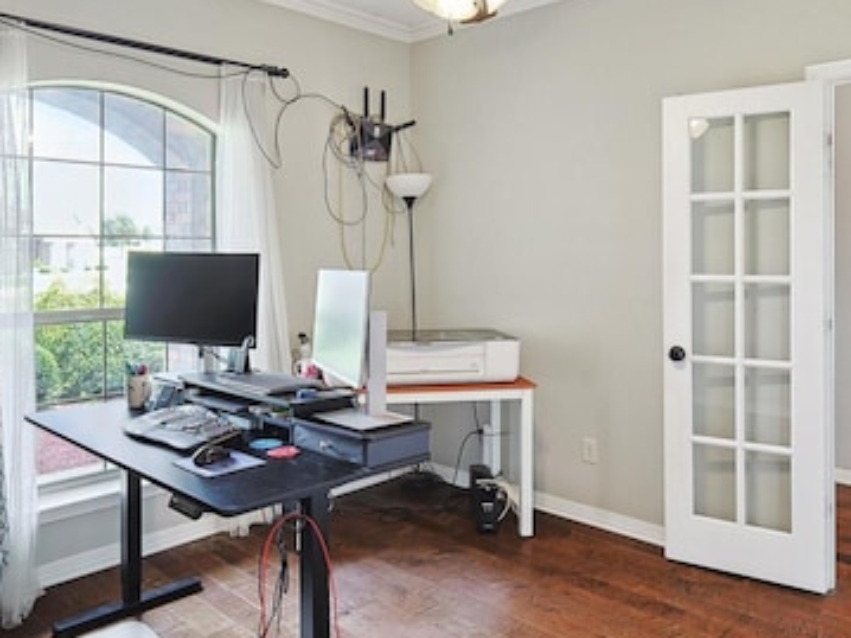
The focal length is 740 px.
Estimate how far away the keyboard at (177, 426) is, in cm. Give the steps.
Edges: (131, 438), (235, 417)
True size ≈ 34.8 cm
Size in pixels = √((235 - 131)² + (438 - 417)²) = 106 px
Distance from the camera = focal length · true size / size in pixels = 740 · 34.8 / 106 = 242.9 cm
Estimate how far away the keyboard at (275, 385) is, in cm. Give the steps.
Edges: (216, 386), (322, 384)
True size ≈ 37.4 cm
Size in pixels = √((322 - 216)² + (386 - 384)²) = 106 px
Distance from the camera = focal length · true size / size in pixels = 740 · 37.4 / 106 = 261.1 cm
